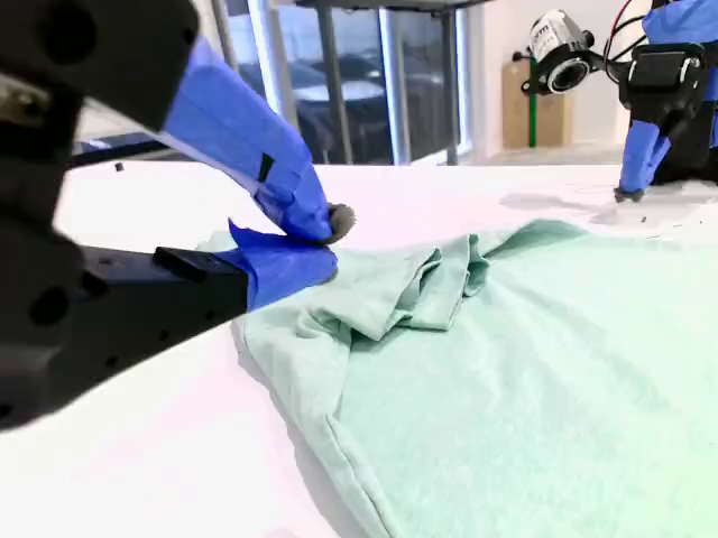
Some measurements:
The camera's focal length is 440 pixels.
| lens-to-pixel (x=328, y=323) distance | 7 inches |
